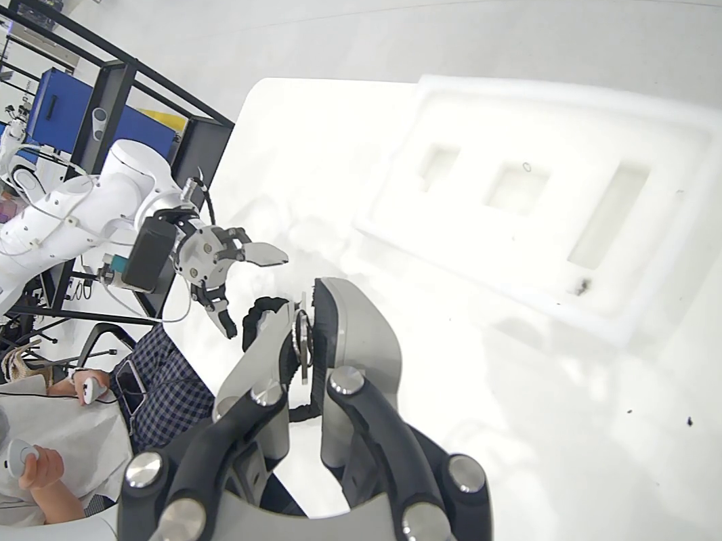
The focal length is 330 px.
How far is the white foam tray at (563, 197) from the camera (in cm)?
30.5
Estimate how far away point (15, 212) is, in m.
0.899
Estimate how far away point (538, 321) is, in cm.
31.5
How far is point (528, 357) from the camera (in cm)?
31.5
